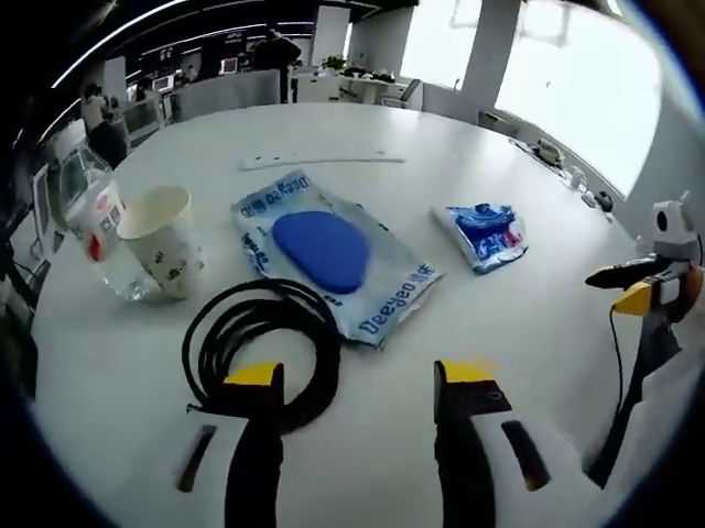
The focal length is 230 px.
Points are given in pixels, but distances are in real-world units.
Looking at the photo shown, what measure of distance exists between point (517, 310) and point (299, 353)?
218 millimetres

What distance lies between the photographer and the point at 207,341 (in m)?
0.13

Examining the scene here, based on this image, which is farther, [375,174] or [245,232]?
[375,174]

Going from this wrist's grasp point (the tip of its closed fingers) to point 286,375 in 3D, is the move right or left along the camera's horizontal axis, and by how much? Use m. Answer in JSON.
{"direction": "left", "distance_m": 0.047}

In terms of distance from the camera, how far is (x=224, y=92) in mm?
642

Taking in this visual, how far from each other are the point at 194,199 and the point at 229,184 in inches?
2.27

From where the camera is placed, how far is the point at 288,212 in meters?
0.24

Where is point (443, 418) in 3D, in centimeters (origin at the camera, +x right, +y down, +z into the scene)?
(3.3, 6.2, 7.2)

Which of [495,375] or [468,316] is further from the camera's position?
[468,316]

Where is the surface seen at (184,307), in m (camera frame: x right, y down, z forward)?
(-0.152, 0.040, 0.157)

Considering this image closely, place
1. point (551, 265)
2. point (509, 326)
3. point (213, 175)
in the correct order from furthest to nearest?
point (213, 175)
point (551, 265)
point (509, 326)

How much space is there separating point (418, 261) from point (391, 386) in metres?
0.12

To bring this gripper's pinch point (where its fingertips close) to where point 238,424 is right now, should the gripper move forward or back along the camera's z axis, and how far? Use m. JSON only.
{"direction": "back", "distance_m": 0.069}

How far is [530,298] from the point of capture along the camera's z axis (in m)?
0.22

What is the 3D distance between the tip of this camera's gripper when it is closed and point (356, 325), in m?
0.04

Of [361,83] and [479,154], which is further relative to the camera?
[361,83]

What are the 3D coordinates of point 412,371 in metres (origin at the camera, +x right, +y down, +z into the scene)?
(0.039, 0.081, 0.155)

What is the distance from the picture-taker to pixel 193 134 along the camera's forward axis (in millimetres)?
453

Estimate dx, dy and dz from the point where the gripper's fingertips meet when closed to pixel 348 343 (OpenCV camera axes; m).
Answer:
(-0.005, 0.010, 0.040)

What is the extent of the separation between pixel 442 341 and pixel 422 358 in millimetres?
24

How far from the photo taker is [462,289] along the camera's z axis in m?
0.21

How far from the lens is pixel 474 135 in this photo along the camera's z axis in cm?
74.9

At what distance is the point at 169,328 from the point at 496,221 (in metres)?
0.37

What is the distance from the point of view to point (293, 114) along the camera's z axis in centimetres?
57.0

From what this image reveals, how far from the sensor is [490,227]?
256mm

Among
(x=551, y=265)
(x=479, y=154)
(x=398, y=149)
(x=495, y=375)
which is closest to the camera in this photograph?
(x=495, y=375)

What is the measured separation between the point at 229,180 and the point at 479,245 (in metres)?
0.35
